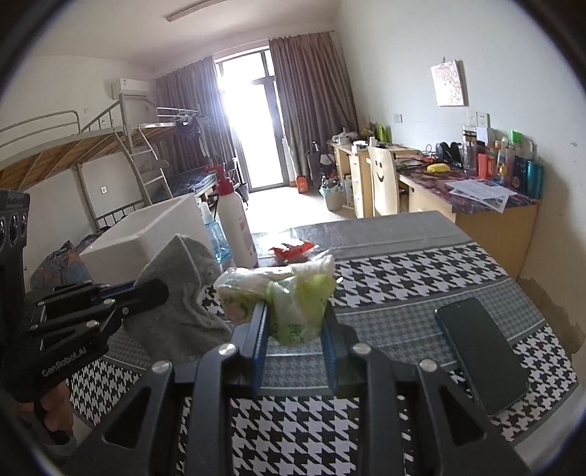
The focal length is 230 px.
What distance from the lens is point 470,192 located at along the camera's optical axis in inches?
22.29

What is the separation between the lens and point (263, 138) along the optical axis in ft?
11.45

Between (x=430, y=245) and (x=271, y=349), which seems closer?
(x=271, y=349)

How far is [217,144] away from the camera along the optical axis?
331.2cm

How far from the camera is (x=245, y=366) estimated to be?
0.235 feet

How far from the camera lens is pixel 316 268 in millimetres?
116

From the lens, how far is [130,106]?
2.29 metres

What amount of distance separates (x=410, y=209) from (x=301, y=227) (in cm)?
61.0

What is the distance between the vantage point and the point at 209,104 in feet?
9.82

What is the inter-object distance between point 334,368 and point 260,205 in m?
3.23

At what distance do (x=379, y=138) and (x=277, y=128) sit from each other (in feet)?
6.16

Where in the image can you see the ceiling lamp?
[197, 6]

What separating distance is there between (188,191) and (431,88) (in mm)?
3018

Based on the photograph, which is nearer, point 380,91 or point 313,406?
point 313,406

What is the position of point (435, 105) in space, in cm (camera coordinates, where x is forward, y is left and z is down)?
(106.7, -97.7, -99.2)

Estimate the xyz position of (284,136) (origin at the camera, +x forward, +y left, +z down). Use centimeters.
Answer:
(340.5, 14.1, -188.7)

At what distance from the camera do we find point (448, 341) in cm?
19.5

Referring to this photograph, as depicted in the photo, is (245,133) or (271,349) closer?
(271,349)
